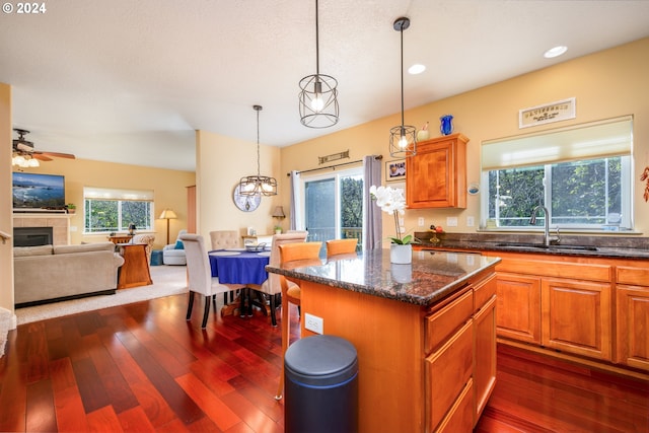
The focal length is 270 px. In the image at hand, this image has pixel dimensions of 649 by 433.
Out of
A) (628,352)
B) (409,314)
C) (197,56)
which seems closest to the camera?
(409,314)

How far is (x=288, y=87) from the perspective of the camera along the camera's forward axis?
332 centimetres

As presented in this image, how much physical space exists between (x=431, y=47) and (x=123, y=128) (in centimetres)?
506

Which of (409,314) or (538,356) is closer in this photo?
(409,314)

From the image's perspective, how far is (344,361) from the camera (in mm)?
1077

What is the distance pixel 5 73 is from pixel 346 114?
397cm

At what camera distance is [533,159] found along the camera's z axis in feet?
9.86

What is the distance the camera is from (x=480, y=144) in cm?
329

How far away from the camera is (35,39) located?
2.37 m

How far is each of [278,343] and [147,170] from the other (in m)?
7.66

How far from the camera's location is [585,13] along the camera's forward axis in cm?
210

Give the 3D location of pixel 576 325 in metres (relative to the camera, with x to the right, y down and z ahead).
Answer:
(2.07, 0.89, 2.21)

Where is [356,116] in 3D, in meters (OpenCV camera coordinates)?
(0.50, -1.57, 4.23)

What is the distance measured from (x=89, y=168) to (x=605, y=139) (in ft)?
32.7

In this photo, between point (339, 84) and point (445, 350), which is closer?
point (445, 350)

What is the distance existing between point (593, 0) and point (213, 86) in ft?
11.7

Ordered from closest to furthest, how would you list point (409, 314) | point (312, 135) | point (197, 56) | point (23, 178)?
point (409, 314), point (197, 56), point (312, 135), point (23, 178)

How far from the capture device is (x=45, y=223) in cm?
621

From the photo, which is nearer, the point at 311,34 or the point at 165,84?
the point at 311,34

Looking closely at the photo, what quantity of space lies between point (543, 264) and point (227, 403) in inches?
108

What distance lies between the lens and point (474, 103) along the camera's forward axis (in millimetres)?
3346

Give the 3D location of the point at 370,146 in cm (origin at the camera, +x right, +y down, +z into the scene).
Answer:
(76, -115, 445)

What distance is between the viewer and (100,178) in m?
7.25
